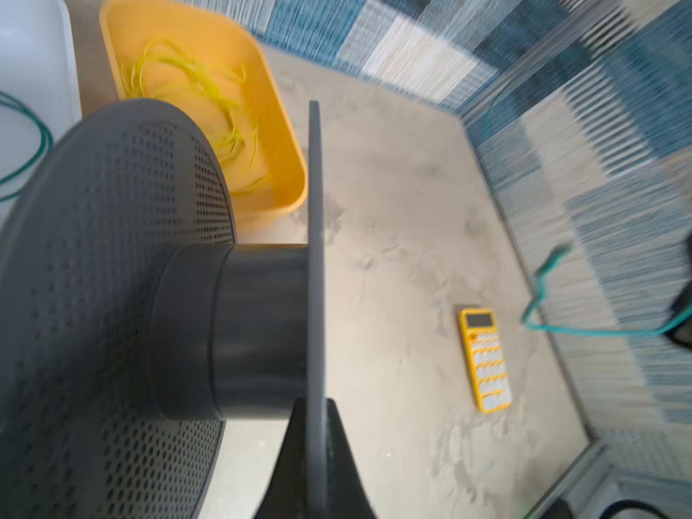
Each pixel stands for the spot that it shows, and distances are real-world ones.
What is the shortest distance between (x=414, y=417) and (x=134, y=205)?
391 mm

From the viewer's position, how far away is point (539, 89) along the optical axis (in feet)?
2.25

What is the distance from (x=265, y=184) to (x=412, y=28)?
432 millimetres

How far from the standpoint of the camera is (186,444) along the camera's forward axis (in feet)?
0.38

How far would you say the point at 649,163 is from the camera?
0.56 m

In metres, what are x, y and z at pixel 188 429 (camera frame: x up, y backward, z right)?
(-0.067, -0.119, -0.067)

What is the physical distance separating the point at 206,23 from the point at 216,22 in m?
0.01

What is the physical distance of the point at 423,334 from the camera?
0.44 meters

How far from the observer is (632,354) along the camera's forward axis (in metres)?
0.60

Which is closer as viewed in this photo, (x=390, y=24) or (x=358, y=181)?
(x=358, y=181)

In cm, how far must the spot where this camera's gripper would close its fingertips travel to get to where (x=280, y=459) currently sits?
2.7

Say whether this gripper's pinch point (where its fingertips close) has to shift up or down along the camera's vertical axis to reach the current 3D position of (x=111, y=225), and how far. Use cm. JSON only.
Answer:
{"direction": "up", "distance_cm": 5.7}

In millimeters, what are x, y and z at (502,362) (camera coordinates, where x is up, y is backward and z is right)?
(-156, -506, 251)

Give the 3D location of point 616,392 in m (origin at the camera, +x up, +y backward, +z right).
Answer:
(-0.235, -0.616, 0.511)

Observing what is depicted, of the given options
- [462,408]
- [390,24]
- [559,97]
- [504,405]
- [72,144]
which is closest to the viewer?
[72,144]

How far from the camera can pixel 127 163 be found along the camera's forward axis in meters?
0.08

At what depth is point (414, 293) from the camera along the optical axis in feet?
1.50

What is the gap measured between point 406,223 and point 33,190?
18.92 inches

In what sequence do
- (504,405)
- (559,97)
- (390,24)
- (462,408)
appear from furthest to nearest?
(559,97) > (390,24) > (504,405) > (462,408)

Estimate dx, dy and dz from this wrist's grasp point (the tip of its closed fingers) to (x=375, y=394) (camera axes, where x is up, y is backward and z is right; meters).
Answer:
(-0.103, -0.265, 0.043)

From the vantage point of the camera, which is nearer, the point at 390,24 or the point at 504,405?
the point at 504,405

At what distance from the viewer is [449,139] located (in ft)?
2.30

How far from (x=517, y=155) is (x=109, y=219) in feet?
2.74

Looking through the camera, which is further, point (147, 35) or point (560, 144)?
point (560, 144)

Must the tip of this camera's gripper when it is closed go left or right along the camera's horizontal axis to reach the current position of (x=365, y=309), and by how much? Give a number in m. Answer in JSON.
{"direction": "right", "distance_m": 0.033}

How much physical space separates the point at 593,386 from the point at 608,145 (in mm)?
443

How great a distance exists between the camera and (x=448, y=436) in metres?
0.41
